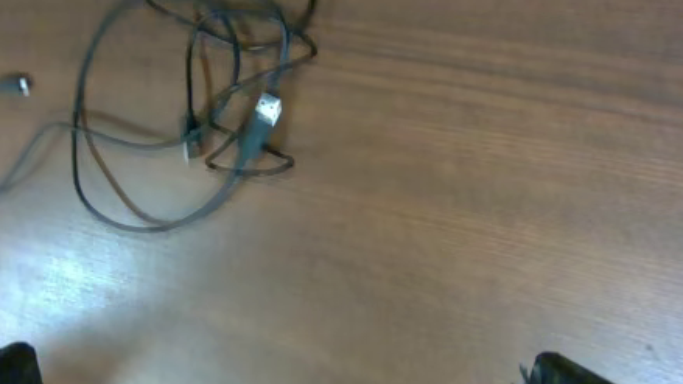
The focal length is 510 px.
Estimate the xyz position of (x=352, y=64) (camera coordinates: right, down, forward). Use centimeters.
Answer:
(0.6, -7.5, 30.0)

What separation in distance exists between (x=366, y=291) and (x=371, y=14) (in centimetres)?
16.4

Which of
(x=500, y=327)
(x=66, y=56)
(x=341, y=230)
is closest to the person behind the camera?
(x=500, y=327)

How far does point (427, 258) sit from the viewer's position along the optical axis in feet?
0.985

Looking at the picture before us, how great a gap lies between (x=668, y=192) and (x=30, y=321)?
1.518 feet

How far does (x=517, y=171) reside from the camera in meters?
0.280

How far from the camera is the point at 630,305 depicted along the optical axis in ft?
0.892

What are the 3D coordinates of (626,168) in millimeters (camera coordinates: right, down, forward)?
(140, -12, 265)

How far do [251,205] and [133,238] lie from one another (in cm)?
10.4

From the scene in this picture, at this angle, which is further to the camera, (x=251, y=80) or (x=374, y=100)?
(x=251, y=80)

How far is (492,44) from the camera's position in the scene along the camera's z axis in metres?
0.276

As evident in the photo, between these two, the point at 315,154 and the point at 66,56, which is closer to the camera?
the point at 315,154

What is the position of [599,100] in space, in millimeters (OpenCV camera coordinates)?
(128, -46, 265)

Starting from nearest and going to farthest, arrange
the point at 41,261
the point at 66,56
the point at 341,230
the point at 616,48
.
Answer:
the point at 616,48
the point at 341,230
the point at 66,56
the point at 41,261

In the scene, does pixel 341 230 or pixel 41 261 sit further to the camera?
pixel 41 261

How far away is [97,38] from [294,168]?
0.599ft

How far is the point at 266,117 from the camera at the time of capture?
1.030 feet

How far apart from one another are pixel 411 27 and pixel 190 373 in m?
0.281

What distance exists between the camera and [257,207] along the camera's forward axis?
0.329m

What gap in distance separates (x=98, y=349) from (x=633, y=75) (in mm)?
403

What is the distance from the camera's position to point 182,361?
0.362 metres

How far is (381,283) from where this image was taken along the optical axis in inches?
12.21

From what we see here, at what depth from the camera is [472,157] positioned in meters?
0.286
